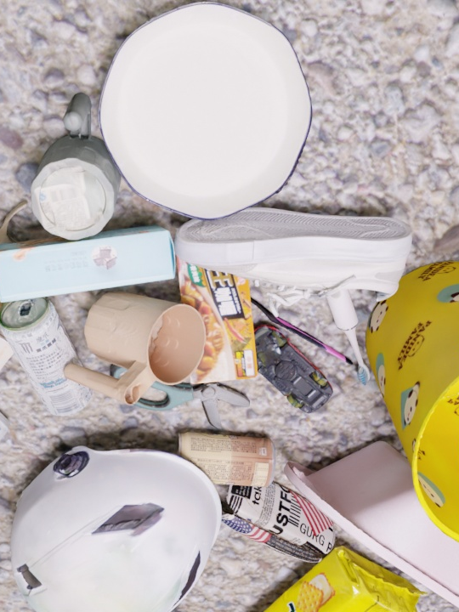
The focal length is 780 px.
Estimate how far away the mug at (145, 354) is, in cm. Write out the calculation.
Edges: (85, 320), (198, 367)
Real size ≈ 12.7 cm
Size in pixels = √((198 - 85)² + (367 - 320)²) = 122 px
Depth = focal length × real size / size in pixels = 780 × 12.7 / 122 = 81.2 cm
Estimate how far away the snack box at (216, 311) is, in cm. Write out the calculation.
Edges: (180, 258), (195, 384)
Real size ≈ 13.8 cm
Size in pixels = √((195 - 180)² + (384 - 258)²) = 127 px
Depth = focal length × real size / size in pixels = 780 × 13.8 / 127 = 84.8 cm
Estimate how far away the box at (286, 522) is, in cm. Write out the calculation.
Edges: (228, 492), (334, 545)
Real size ≈ 15.0 cm
Size in pixels = √((334 - 228)² + (545 - 492)²) = 119 px
Depth = focal length × real size / size in pixels = 780 × 15.0 / 119 = 98.3 cm
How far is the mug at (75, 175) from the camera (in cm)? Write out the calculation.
Edges: (89, 98), (38, 220)
Real size ≈ 12.8 cm
Size in pixels = √((89 - 38)² + (220 - 98)²) = 132 px
Depth = focal length × real size / size in pixels = 780 × 12.8 / 132 = 75.6 cm
